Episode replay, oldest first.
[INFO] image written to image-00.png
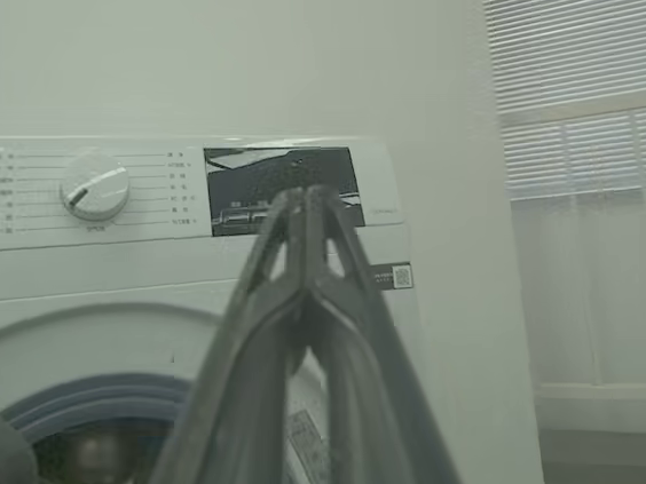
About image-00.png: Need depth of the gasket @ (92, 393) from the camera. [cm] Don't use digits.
forty-eight centimetres
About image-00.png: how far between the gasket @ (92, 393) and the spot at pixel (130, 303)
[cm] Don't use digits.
eight centimetres
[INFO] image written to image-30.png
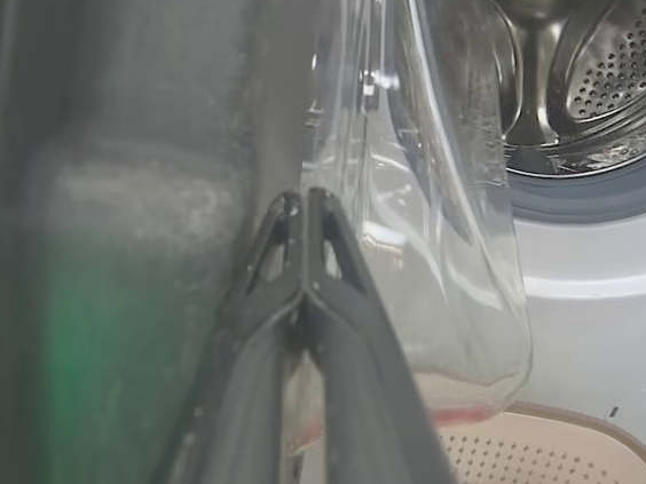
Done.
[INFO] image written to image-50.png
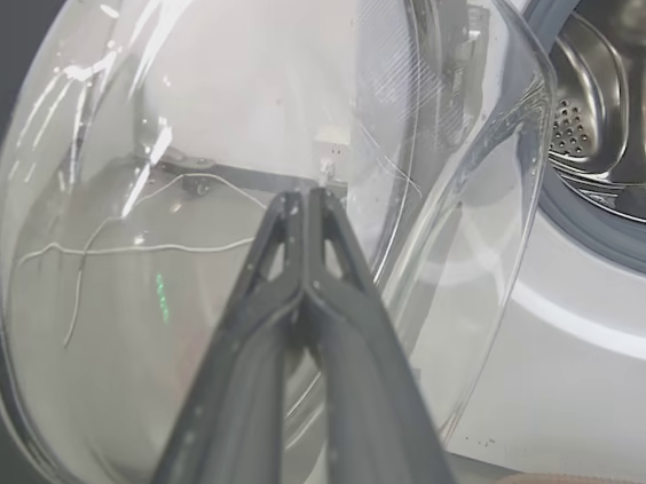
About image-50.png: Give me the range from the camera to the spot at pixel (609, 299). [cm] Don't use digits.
fifty-five centimetres
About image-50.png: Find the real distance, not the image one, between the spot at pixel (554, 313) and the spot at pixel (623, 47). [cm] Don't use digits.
forty-four centimetres
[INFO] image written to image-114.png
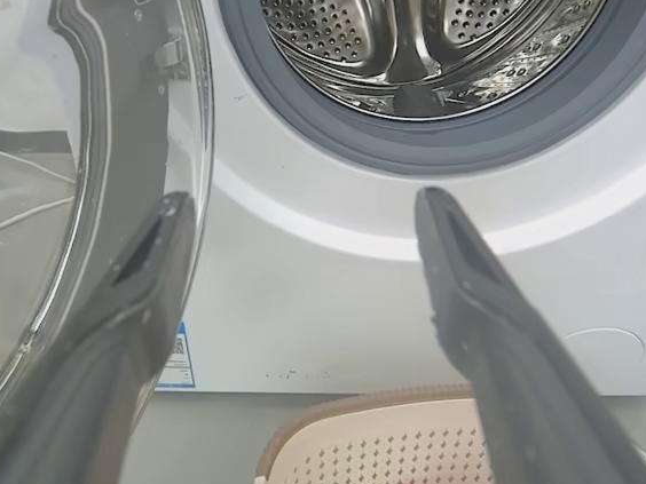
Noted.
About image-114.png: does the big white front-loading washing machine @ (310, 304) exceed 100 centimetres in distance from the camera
no
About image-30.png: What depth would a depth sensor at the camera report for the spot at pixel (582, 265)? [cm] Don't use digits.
sixty centimetres
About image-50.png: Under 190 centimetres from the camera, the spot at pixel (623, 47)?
yes
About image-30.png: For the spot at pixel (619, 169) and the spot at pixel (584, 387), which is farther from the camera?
the spot at pixel (584, 387)
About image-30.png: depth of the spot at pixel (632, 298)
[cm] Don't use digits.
fifty-nine centimetres
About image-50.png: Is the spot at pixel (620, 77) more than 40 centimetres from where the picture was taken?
yes
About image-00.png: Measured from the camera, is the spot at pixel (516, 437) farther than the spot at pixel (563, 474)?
no
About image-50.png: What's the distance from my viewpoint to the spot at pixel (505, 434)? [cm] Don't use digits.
sixty-six centimetres
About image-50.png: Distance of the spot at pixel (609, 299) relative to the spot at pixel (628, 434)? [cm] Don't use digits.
sixteen centimetres
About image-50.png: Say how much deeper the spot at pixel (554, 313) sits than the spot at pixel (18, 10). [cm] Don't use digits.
forty-two centimetres
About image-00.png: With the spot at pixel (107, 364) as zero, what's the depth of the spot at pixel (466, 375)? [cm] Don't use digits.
eighty-two centimetres
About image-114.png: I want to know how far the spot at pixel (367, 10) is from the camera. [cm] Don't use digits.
seventy-six centimetres
